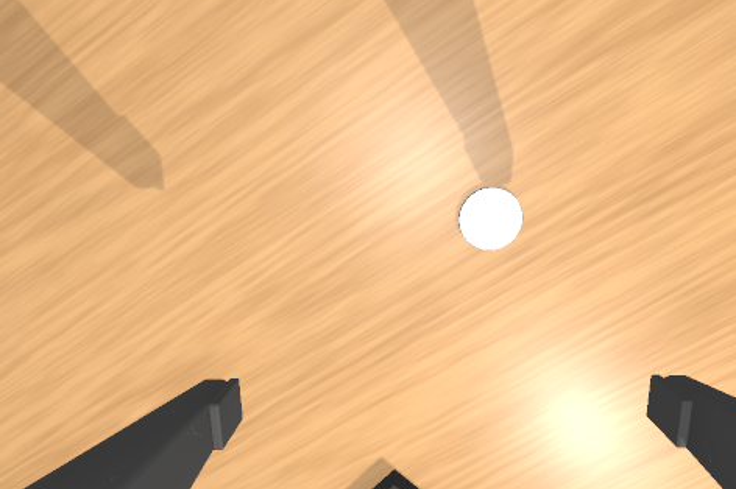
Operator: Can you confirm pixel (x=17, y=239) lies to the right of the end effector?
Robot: no
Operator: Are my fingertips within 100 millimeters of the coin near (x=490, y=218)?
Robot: yes
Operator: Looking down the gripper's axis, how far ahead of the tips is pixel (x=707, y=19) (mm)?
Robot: 59 millimeters
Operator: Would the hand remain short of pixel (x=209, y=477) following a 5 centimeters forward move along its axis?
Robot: yes
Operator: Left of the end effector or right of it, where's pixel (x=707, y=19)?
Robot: right
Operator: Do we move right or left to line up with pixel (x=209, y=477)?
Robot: left
